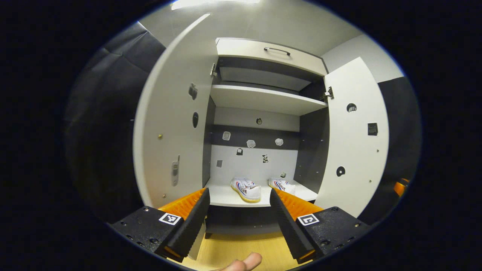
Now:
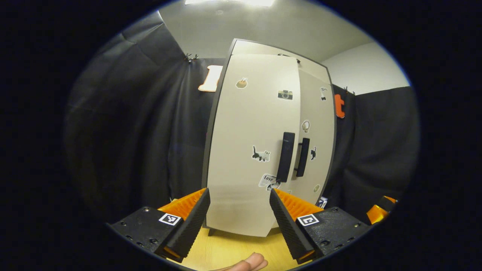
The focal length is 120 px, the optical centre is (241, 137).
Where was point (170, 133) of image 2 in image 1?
hidden
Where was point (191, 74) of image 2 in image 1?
hidden
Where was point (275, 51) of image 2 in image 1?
[261, 45]
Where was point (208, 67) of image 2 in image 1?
hidden
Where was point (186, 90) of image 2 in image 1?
hidden
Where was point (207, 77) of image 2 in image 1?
hidden
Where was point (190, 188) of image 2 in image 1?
hidden
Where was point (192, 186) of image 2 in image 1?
hidden
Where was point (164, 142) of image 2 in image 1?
hidden
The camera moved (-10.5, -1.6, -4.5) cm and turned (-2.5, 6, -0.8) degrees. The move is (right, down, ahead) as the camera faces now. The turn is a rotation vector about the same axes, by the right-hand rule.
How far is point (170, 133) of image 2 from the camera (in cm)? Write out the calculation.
In image 1: hidden, so can't triangulate
Estimated depth ≈ 76.1 cm
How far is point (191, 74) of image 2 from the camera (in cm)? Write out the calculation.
In image 1: hidden, so can't triangulate
Estimated depth ≈ 83.3 cm
